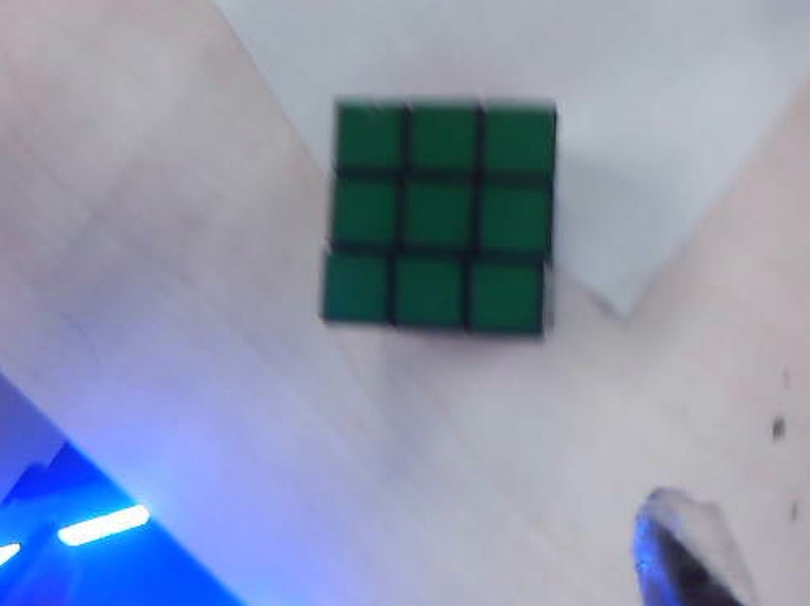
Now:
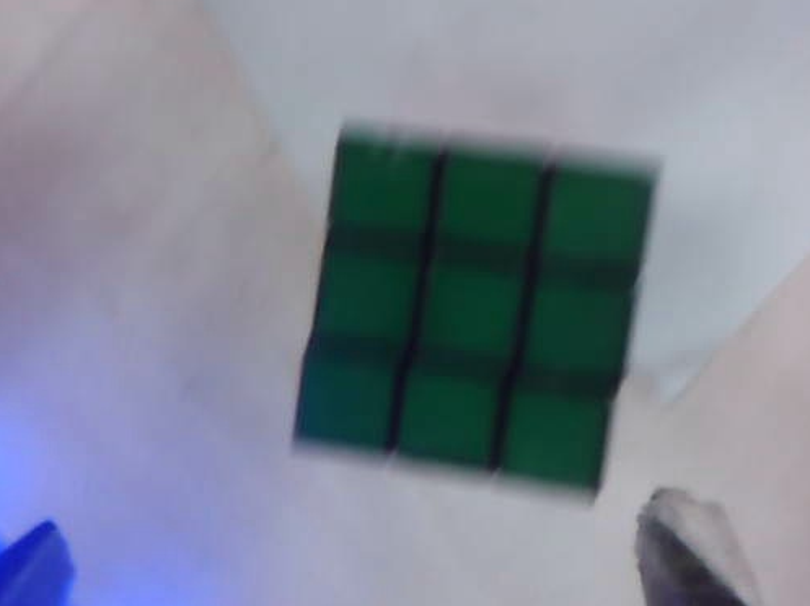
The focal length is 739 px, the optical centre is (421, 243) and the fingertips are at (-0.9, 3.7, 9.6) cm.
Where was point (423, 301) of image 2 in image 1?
[404, 211]
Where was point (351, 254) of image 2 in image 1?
[351, 183]
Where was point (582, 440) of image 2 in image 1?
[527, 299]
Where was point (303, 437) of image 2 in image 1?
[328, 318]
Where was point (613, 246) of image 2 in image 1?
[533, 160]
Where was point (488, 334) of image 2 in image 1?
[451, 230]
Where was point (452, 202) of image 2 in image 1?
[418, 140]
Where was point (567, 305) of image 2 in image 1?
[505, 204]
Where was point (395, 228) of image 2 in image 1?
[380, 164]
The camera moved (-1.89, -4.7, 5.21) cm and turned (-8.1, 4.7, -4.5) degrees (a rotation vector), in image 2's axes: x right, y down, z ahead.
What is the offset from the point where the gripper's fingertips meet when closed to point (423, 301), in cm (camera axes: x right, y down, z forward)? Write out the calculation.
Same point in image 1: (404, 211)
Lens distortion: small
Without the rotation = (404, 211) rotated by (8.1, -4.7, 4.5) degrees = (349, 101)
Shift in y = 101 − 301 = -200 px
Pixels from centre = 101 − 243 = -142 px
Depth = (focal length × move down − pixels from centre × move ahead) / shift = (739 × (-4.7) − (-142) × 5.21) / (-200) = (-3473.3 − (-739.82)) / (-200) = -2733.48 / (-200) = 13.7 cm
Right of the camera = (x − centre x) × depth / focal length = (423 − 421) × 13.7 / 739 = 0.0 cm
Down from the camera = (y − centre y) × depth / focal length = (301 − 243) × 13.7 / 739 = 1.1 cm
From the fingertips = (right, down, depth) − fingertips = (0.0, 1.1, 13.7) − (-0.9, 3.7, 9.6) = (0.9, -2.6, 4.1) cm
Would the fingertips close on that exact spot? no
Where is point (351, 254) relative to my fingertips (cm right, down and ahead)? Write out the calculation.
Same point in image 1: (351, 183)
Lens distortion: small
Without the rotation = (351, 183) rotated by (8.1, -4.7, 4.5) degrees = (296, 67)
Shift in y = 67 − 254 = -187 px
Pixels from centre = 67 − 243 = -176 px
Depth = (focal length × move down − pixels from centre × move ahead) / shift = (739 × (-4.7) − (-176) × 5.21) / (-187) = (-3473.3 − (-916.96)) / (-187) = -2556.34 / (-187) = 13.7 cm
Right of the camera = (x − centre x) × depth / focal length = (351 − 421) × 13.7 / 739 = -1.3 cm
Down from the camera = (y − centre y) × depth / focal length = (254 − 243) × 13.7 / 739 = 0.2 cm
From the fingertips = (right, down, depth) − fingertips = (-1.3, 0.2, 13.7) − (-0.9, 3.7, 9.6) = (-0.4, -3.5, 4.1) cm
Would the fingertips close on that exact spot? no
